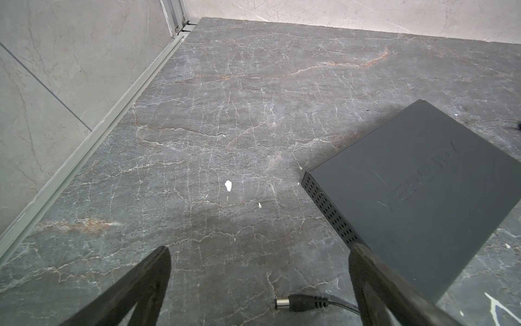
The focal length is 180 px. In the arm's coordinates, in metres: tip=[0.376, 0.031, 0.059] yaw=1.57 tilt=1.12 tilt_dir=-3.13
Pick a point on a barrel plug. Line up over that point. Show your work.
Barrel plug: pixel (296, 303)
Spot straight below the gripper: (259, 273)
Error right in the picture ~ 0.024 m
Error up in the picture ~ -0.016 m
Picture right, in the arm's axes = (cos(yaw), sin(yaw)) = (cos(1.57), sin(1.57)) = (0.001, 1.000)
Picture up, in the arm's axes = (-sin(yaw), cos(yaw)) = (-1.000, 0.001)
Move = error right * picture right + error up * picture up = 0.024 * (0.001, 1.000) + (-0.016) * (-1.000, 0.001) = (0.016, 0.024) m
Goal = tip + move = (0.376, 0.031) + (0.016, 0.024) = (0.392, 0.055) m
Distance to move = sqrt(0.016**2 + 0.024**2) = 0.029 m
Lined up already (within 0.02 m)? 0.029 >= 0.02, so no
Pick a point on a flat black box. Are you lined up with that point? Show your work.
Flat black box: pixel (417, 191)
Spot straight below the gripper: (259, 273)
Error right in the picture ~ 0.121 m
Error up in the picture ~ 0.046 m
Picture right, in the arm's axes = (cos(yaw), sin(yaw)) = (cos(1.57), sin(1.57)) = (0.001, 1.000)
Picture up, in the arm's axes = (-sin(yaw), cos(yaw)) = (-1.000, 0.001)
Move = error right * picture right + error up * picture up = 0.121 * (0.001, 1.000) + 0.046 * (-1.000, 0.001) = (-0.046, 0.121) m
Goal = tip + move = (0.376, 0.031) + (-0.046, 0.121) = (0.330, 0.152) m
Distance to move = sqrt((-0.046)**2 + 0.121**2) = 0.129 m
Lined up (within 0.02 m)? 0.129 >= 0.02, so no
